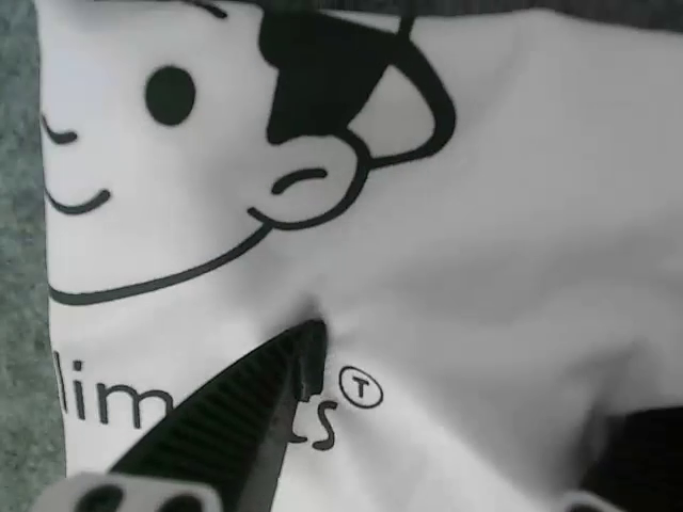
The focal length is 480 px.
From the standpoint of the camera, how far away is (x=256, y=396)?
0.128 m

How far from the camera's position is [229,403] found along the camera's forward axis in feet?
0.405

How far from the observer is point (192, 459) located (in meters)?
0.107

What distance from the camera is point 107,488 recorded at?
91 mm

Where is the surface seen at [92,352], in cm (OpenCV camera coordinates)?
(-8.4, 3.1, 15.6)

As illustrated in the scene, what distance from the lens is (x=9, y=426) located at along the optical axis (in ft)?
0.465

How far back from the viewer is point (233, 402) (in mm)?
124

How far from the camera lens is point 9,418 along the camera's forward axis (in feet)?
0.462

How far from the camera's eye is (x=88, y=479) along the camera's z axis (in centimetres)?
9.2

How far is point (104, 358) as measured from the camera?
0.512 feet
